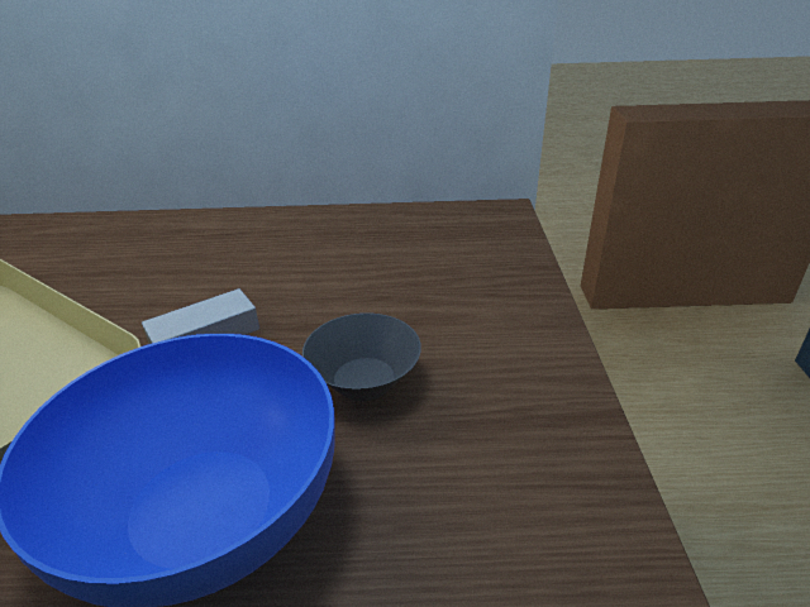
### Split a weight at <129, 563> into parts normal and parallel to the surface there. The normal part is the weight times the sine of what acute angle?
approximately 59°

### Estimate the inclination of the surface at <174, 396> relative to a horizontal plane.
approximately 53°

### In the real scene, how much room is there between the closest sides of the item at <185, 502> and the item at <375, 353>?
approximately 0.027 m

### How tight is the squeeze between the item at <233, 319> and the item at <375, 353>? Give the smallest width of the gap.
approximately 0.100 m

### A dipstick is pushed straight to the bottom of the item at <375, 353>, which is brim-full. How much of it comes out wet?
approximately 0.040 m

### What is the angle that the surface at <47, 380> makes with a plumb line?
approximately 90°

